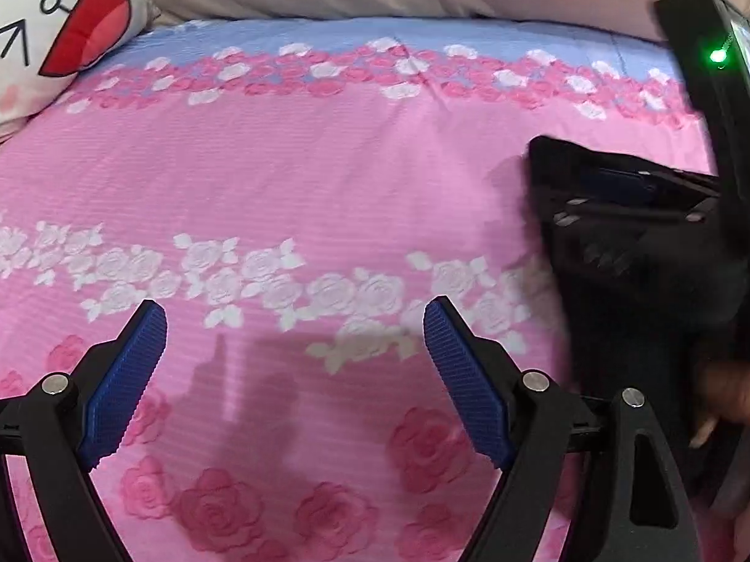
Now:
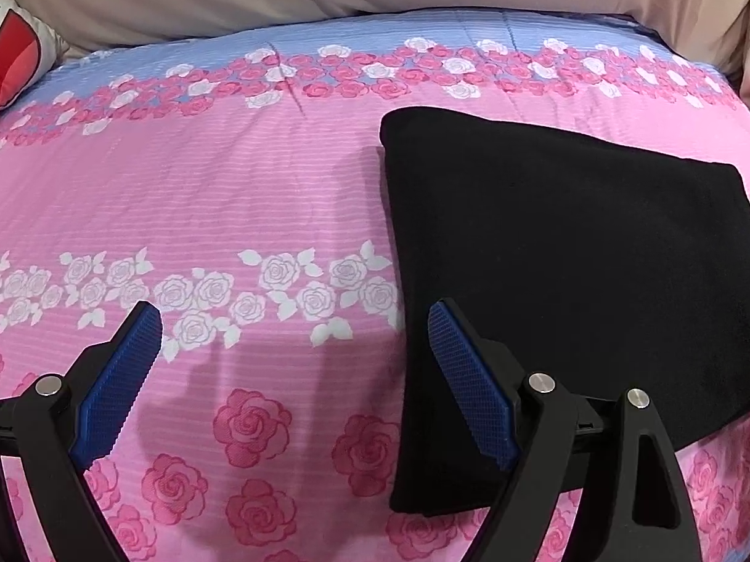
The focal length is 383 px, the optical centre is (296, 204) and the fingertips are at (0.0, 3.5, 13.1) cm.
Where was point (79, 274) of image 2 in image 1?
[203, 261]
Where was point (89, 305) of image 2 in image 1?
[220, 299]
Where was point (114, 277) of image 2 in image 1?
[253, 269]
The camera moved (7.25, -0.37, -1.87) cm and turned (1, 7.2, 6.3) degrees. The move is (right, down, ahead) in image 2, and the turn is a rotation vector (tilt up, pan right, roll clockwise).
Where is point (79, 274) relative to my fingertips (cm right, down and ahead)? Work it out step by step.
In image 1: (203, 261)
Lens distortion: too large to triangulate
Depth by eye ≈ 23.2 cm
Right of the camera ≈ -15.1 cm
Down from the camera ≈ 4.9 cm
From the fingertips = (right, down, depth) - fingertips = (-15.1, 4.9, 23.2) - (0.0, 3.5, 13.1) = (-15.1, 1.4, 10.1) cm
Between the fingers? no
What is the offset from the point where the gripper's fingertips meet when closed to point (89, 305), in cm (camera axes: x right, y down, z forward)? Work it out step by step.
In image 1: (220, 299)
Lens distortion: too large to triangulate
Depth by eye ≈ 21.2 cm
Right of the camera ≈ -13.2 cm
Down from the camera ≈ 6.4 cm
From the fingertips = (right, down, depth) - fingertips = (-13.2, 6.4, 21.2) - (0.0, 3.5, 13.1) = (-13.2, 2.9, 8.1) cm
Between the fingers? no
